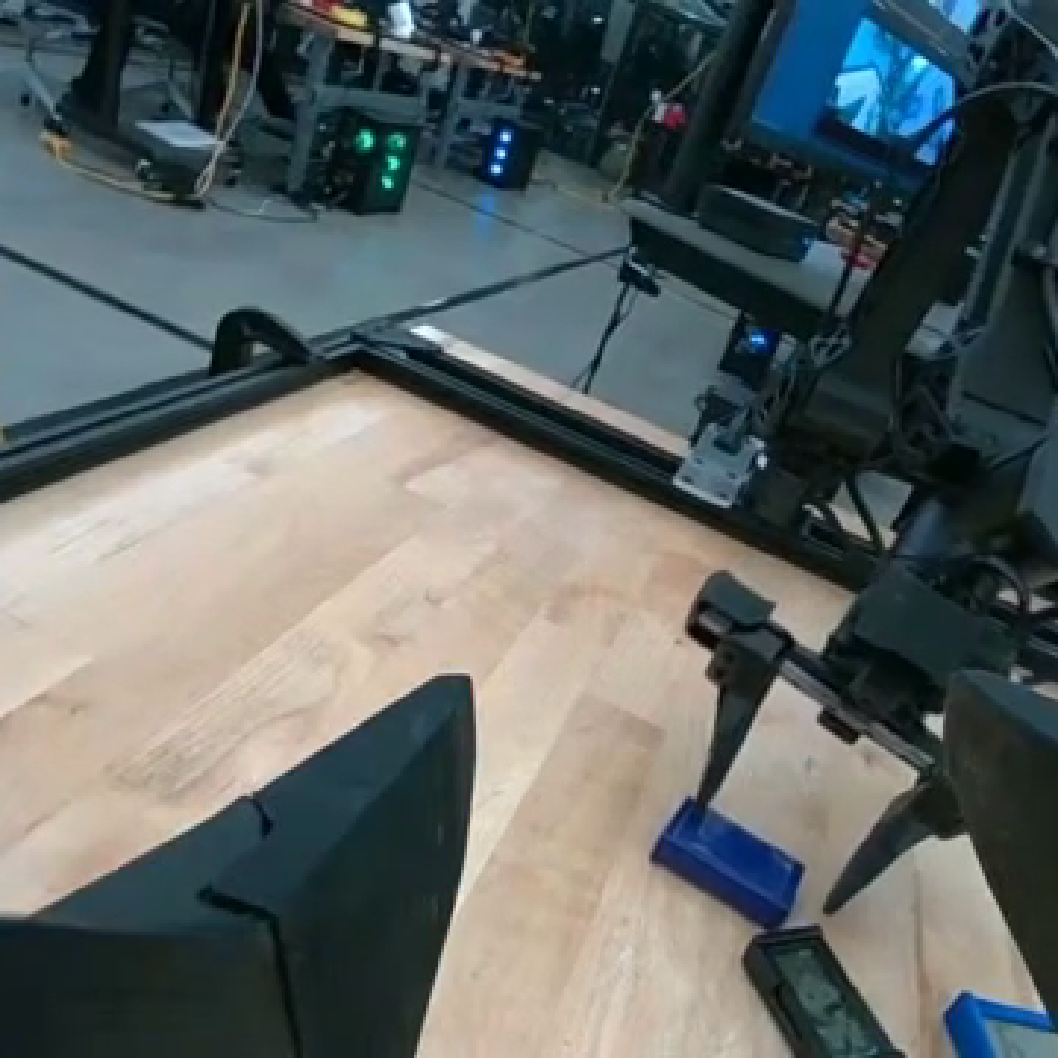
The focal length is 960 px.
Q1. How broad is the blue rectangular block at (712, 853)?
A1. Around 33 millimetres.

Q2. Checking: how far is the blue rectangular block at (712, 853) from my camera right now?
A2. Around 407 millimetres.

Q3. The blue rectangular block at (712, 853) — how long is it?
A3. Around 61 millimetres.

